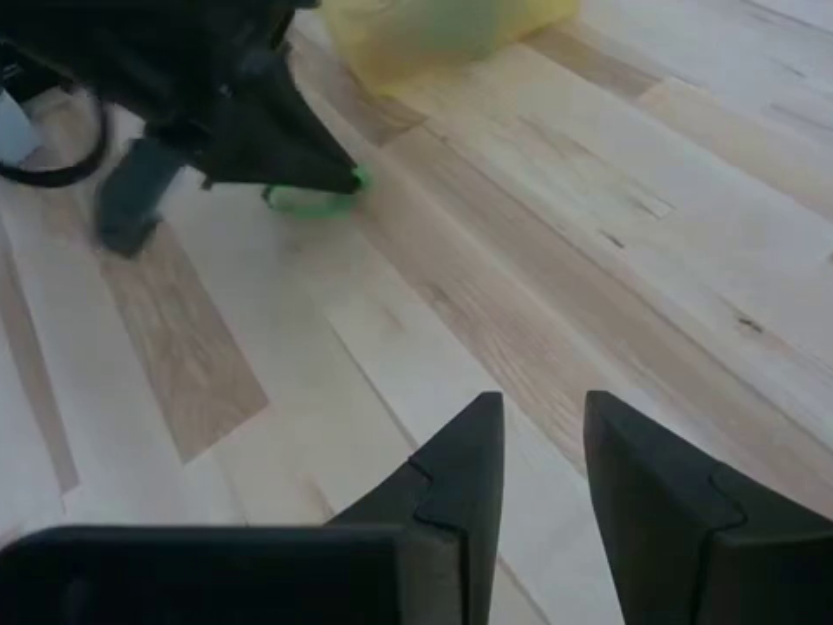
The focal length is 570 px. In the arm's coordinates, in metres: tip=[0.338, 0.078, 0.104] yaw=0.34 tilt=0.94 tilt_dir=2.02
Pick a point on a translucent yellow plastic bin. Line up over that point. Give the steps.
Translucent yellow plastic bin: at (403, 37)
Spot straight below the gripper: (570, 542)
Error right in the image ≈ -0.082 m
Error up in the image ≈ 0.304 m
Image right, in the arm's axes = (cos(yaw), sin(yaw)) = (cos(0.34), sin(0.34)) = (0.943, 0.333)
Image up, in the arm's axes = (-sin(yaw), cos(yaw)) = (-0.333, 0.943)
Move = error right * image right + error up * image up = -0.082 * (0.943, 0.333) + 0.304 * (-0.333, 0.943) = (-0.179, 0.259) m
Target = tip + move = (0.338, 0.078) + (-0.179, 0.259) = (0.159, 0.337) m
Distance to move = sqrt((-0.179)^2 + 0.259^2) = 0.315 m
Lined up to begin with (within 0.02 m)? 0.315 >= 0.02, so no
